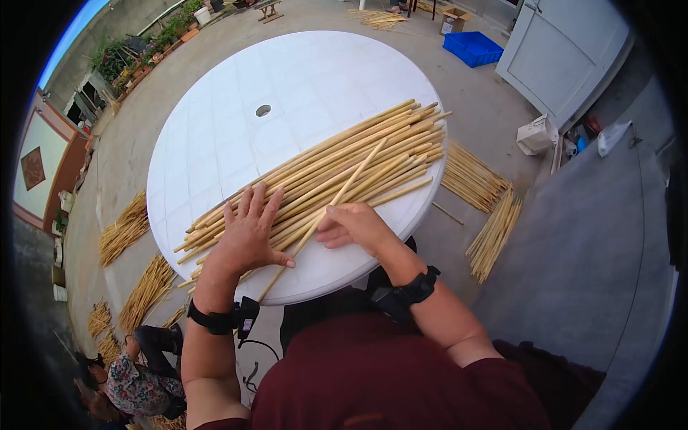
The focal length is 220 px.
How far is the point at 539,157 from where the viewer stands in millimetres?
1225

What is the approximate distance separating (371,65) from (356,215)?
47.1 centimetres

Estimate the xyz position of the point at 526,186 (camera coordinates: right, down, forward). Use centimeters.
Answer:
(128.4, -20.6, 121.0)

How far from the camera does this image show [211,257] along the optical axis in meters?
0.25

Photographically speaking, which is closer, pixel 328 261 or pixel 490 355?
pixel 490 355

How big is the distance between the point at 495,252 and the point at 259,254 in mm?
1266

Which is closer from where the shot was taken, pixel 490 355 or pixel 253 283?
pixel 490 355

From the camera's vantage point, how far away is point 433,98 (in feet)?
1.59

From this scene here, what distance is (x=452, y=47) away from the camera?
1.57 meters

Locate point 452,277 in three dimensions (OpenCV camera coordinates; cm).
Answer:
(56.1, 33.9, 106.9)

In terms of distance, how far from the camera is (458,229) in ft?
3.74

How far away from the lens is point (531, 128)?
1.12 meters

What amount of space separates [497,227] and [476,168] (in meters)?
0.40

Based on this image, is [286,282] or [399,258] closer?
[399,258]

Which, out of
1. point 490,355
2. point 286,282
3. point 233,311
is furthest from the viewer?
point 286,282

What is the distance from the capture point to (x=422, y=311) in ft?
0.99

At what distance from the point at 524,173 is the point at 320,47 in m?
1.59

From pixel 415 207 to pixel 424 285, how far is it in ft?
0.52

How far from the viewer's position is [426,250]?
1154 millimetres

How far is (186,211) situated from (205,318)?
321 mm

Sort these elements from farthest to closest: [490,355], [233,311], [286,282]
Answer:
[286,282] → [233,311] → [490,355]

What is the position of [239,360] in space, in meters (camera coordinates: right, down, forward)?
(-0.636, 0.839, 0.949)

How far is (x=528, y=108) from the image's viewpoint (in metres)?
1.42
